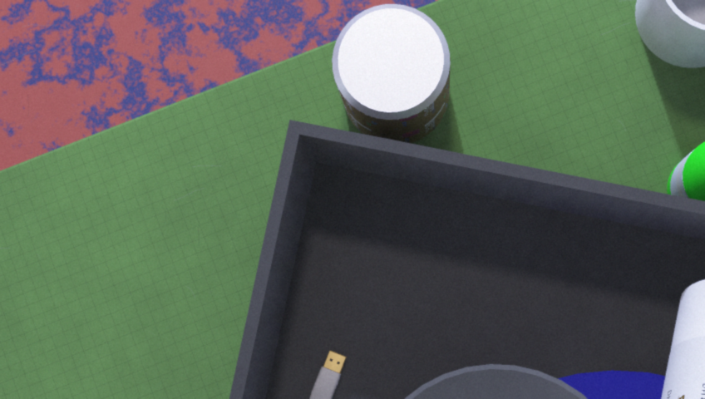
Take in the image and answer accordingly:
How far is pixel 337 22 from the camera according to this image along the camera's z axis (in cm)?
189.4

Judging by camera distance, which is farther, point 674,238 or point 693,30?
point 674,238

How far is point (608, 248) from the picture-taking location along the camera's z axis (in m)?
0.959

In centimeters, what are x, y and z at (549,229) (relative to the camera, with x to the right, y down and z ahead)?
(13.5, 2.1, 96.3)

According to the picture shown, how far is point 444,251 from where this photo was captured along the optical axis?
96.6 centimetres

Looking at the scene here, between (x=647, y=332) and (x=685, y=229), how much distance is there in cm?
7.6

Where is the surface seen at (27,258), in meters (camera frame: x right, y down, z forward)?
(-0.229, 0.041, 0.988)

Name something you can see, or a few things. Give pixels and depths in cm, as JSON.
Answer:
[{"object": "plug", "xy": [328, 376], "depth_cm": 95.2}]

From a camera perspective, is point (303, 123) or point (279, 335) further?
point (279, 335)

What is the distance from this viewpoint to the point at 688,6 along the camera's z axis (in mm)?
975

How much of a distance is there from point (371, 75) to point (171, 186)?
0.191 metres

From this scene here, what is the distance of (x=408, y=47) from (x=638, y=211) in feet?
0.585

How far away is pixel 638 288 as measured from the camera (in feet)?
3.131

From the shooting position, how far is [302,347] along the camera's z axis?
0.964 metres

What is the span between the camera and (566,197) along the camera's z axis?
892 mm

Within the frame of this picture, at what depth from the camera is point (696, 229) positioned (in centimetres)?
91.6

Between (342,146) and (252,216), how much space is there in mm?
130
